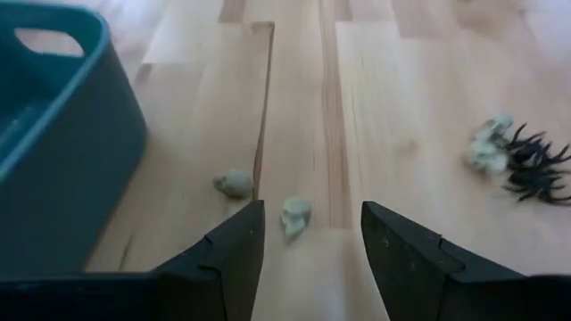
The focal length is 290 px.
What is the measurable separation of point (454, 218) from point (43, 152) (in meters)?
0.158

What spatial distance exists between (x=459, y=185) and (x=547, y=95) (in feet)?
0.289

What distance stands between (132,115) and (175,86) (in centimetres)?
4.9

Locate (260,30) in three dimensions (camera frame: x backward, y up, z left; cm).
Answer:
(-20.6, 9.5, 1.9)

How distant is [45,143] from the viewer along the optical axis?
0.089 m

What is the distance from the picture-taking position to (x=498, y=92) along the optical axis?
0.547 ft

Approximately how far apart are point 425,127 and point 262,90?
94 millimetres

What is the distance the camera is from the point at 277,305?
0.112 m

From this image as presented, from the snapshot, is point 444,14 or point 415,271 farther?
point 444,14

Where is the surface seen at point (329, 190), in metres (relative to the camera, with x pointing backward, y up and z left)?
(-0.137, -0.013, -0.020)

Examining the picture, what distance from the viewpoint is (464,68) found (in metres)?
0.178

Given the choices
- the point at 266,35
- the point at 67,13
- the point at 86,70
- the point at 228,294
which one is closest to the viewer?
the point at 228,294

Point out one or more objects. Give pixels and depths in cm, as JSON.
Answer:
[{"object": "teal bin", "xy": [62, 160], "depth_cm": 9.8}]

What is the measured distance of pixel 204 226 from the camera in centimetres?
13.0

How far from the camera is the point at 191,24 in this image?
213 millimetres

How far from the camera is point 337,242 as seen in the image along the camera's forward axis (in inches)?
4.88

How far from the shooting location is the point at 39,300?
35mm

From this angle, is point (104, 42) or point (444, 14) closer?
point (104, 42)
